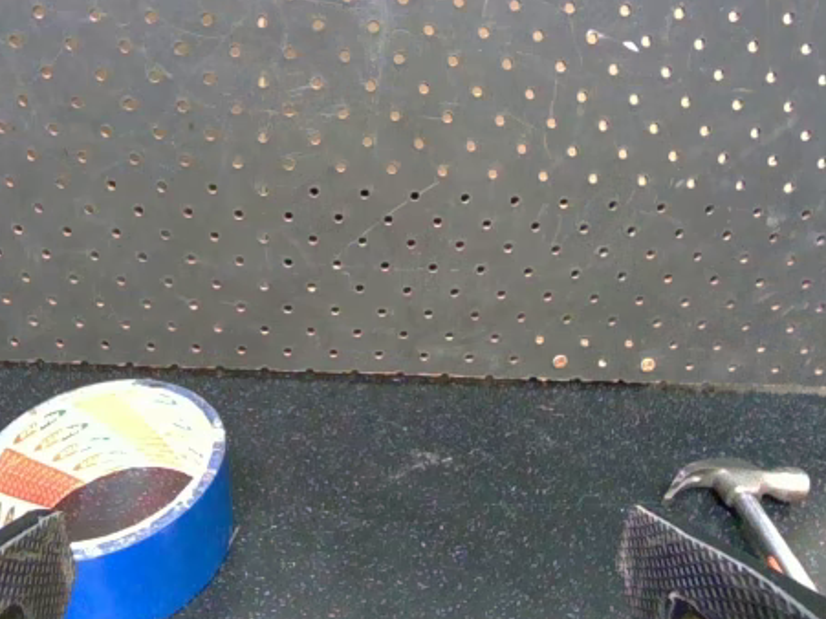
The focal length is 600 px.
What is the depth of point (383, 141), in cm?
29.3
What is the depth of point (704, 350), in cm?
33.9
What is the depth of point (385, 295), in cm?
32.6
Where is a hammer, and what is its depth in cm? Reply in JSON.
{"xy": [735, 477], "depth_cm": 27.2}
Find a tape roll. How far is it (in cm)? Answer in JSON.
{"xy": [112, 456], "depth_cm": 27.1}
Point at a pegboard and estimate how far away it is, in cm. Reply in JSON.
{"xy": [462, 187], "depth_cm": 30.2}
